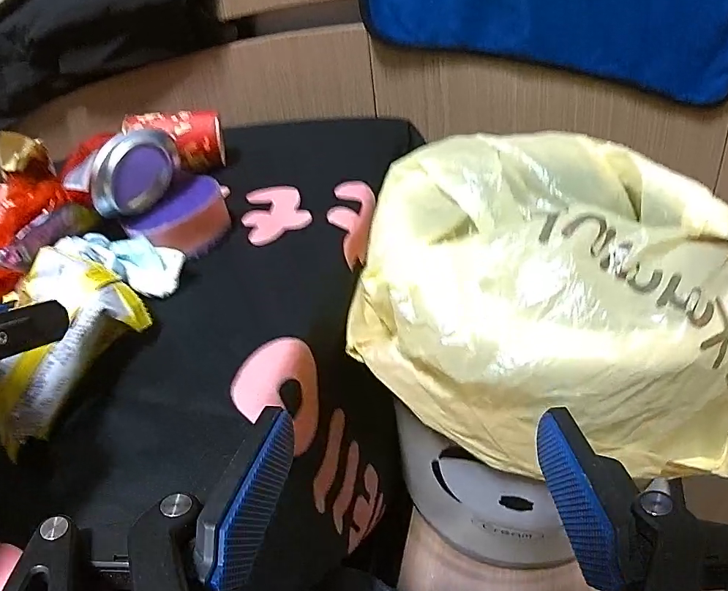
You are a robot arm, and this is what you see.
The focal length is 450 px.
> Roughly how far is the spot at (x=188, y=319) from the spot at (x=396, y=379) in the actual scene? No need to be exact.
115 mm
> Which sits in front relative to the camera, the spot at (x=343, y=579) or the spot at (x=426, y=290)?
The spot at (x=426, y=290)
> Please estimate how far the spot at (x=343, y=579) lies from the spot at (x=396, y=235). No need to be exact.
223 mm
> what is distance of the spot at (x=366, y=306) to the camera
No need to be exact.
244 mm
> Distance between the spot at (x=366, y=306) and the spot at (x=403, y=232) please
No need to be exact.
45 mm
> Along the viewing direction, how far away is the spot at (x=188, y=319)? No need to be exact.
230 mm
